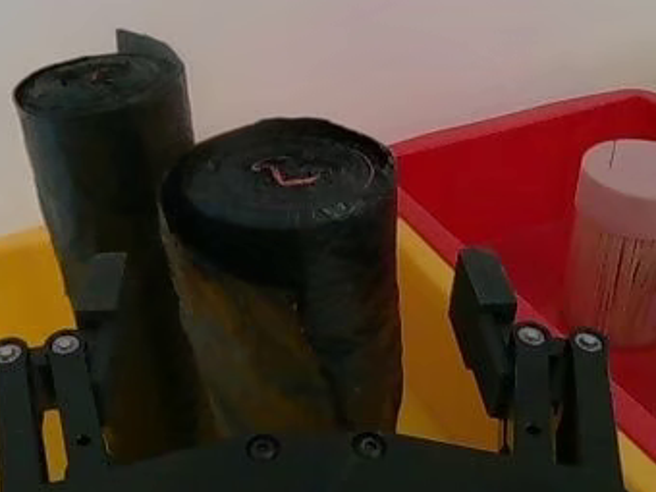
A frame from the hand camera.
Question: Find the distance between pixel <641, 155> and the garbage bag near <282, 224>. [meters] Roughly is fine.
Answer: 0.24

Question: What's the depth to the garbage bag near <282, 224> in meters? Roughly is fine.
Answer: 0.15

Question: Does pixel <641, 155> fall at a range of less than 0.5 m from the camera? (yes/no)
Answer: yes

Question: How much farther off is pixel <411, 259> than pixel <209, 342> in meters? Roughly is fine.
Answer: 0.15

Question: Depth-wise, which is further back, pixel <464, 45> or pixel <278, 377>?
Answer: pixel <464, 45>

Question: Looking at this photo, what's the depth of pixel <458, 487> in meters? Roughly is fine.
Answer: 0.11

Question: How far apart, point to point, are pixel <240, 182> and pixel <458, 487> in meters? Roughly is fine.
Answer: 0.08

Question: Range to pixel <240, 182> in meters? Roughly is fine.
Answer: 0.16

